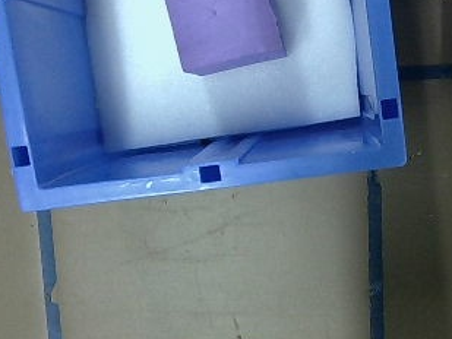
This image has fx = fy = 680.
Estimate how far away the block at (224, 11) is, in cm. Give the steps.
Real size ≈ 5.8 cm
Endpoints: (171, 25), (271, 0)
Apparent size = √((271 - 171)² + (25 - 0)²) = 103 px
Depth = focal length × real size / apparent size = 680 × 5.8 / 103 = 38.3 cm
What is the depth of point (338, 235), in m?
0.494
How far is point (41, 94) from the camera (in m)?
0.368
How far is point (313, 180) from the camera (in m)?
0.487
